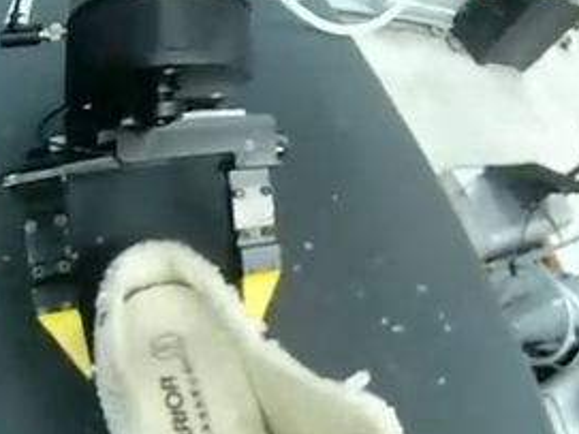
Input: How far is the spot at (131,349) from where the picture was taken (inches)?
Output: ~7.7 in
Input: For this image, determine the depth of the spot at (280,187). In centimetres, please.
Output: ~29.9 cm
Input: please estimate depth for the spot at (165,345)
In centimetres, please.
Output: ~20.3 cm
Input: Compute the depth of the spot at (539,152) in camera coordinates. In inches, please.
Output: ~71.6 in
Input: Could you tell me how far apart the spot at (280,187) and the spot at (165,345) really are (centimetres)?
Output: ~13.5 cm
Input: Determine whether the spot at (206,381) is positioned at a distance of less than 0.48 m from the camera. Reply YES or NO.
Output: YES
